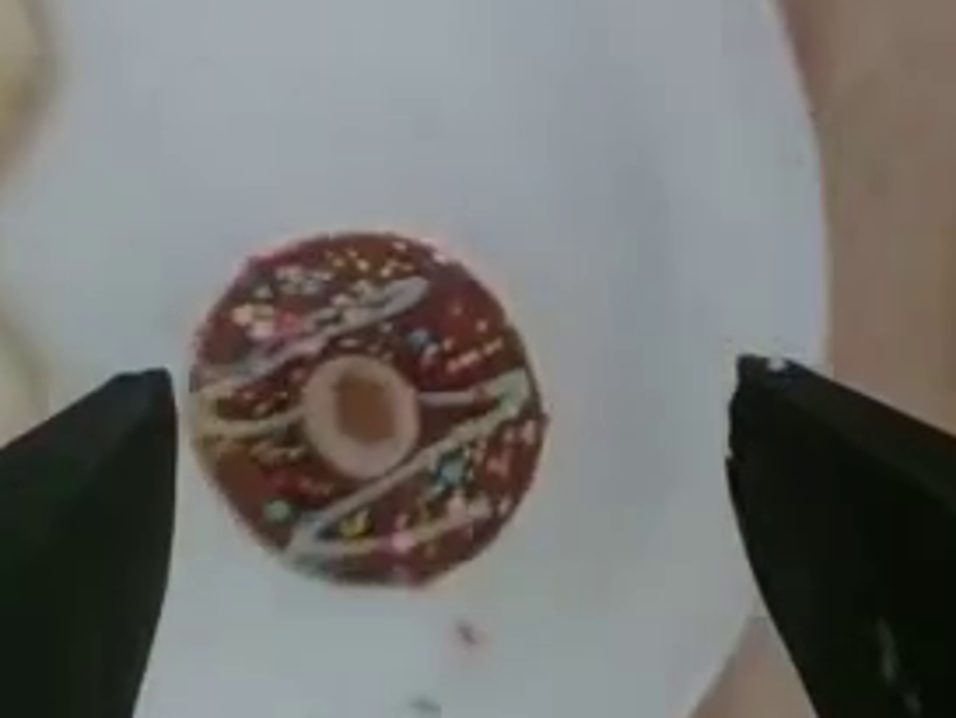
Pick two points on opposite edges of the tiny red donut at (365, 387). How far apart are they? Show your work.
Real size ≈ 4.5 cm
Edges: (367, 236), (367, 583)
Size in the image = 583 − 236 = 347 px
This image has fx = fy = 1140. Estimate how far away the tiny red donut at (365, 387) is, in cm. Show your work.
Depth = focal length × real size / size in the image = 1140 × 4.5 / 347 = 14.8 cm
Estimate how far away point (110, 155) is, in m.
0.147
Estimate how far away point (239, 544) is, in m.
0.148
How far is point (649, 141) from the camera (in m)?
0.139
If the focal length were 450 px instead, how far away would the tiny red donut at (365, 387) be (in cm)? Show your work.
Depth = focal length × real size / size in the image = 450 × 4.5 / 347 = 5.8 cm
